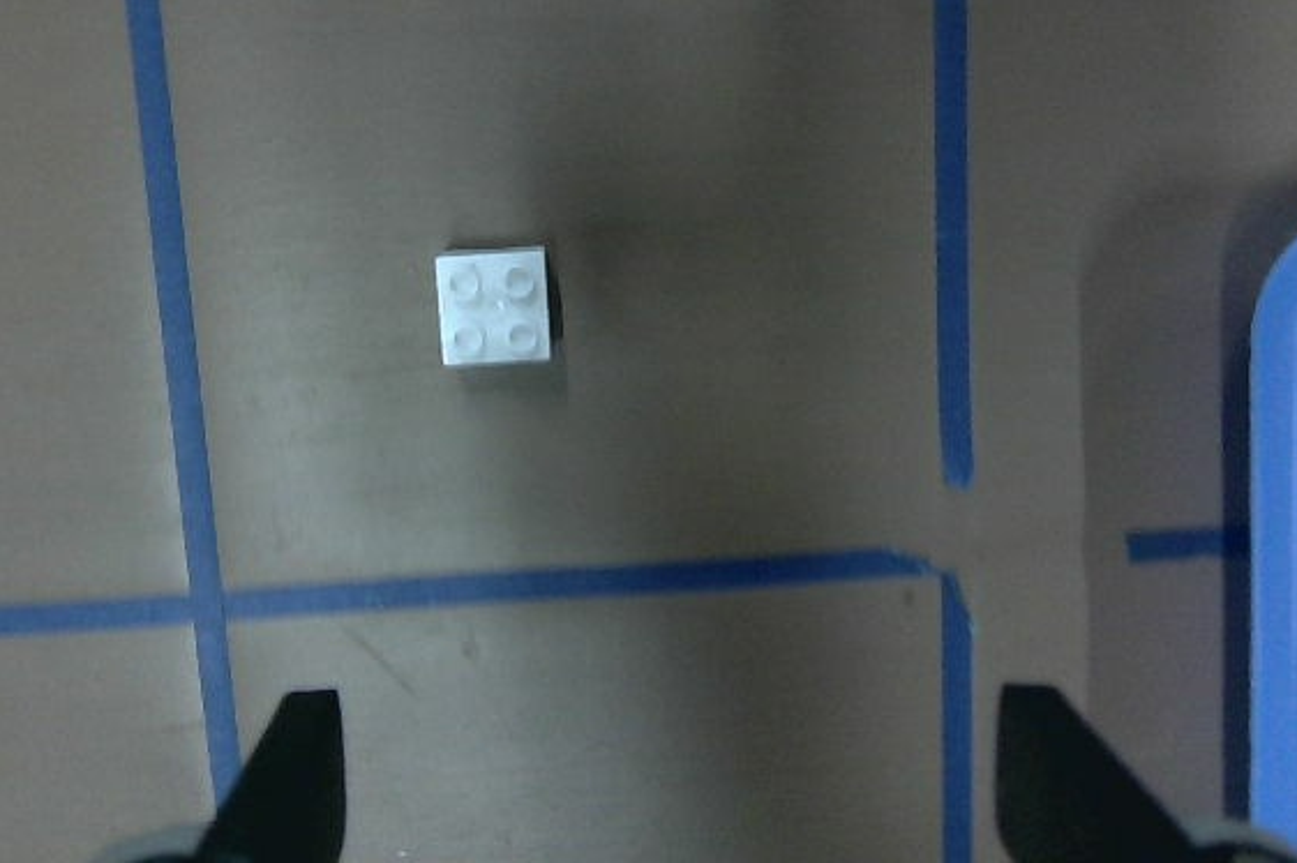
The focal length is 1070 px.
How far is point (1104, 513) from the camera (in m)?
0.343
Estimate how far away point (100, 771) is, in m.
0.348
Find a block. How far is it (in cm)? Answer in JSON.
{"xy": [490, 291], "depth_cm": 31.3}
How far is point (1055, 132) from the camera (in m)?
0.327
